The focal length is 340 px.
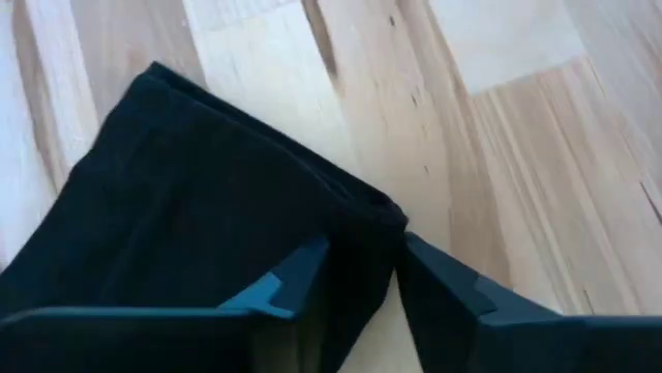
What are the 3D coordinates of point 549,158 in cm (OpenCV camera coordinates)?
(6.8, -1.0, 10.5)

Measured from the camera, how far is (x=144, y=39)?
0.122 metres

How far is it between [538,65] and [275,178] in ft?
0.307

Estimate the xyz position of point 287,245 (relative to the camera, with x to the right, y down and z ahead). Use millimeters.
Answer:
(-14, 17, 103)

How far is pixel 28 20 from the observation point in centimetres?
12.8

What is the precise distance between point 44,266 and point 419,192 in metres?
0.125

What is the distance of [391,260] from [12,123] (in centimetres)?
14.5

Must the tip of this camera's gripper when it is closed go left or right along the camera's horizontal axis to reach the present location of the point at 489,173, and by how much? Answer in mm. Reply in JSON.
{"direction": "right", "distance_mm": 39}

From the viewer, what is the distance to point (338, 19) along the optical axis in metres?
0.117

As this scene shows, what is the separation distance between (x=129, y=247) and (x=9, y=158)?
61 mm

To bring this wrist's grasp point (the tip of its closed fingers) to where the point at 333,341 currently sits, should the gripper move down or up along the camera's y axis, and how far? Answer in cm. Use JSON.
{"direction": "down", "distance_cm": 2.6}

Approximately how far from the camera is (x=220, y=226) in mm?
106

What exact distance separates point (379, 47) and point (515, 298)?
0.088 m

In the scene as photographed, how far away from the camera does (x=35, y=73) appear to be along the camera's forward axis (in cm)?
12.4

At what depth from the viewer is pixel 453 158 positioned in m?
0.108

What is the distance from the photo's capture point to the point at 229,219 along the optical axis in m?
0.106

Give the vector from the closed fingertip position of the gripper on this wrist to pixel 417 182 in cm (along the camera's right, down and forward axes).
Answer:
(1.7, -2.1, -0.2)

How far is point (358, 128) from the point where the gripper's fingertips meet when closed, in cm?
3.9

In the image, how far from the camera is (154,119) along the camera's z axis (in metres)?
0.111

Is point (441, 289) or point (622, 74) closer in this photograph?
point (441, 289)

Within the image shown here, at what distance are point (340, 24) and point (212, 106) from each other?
5.3 centimetres

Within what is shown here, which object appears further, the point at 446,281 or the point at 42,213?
the point at 42,213

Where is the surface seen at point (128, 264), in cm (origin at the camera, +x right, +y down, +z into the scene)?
(-6.6, 2.4, 10.7)

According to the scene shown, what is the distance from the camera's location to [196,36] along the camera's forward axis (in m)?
0.120

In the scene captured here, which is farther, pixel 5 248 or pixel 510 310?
pixel 5 248
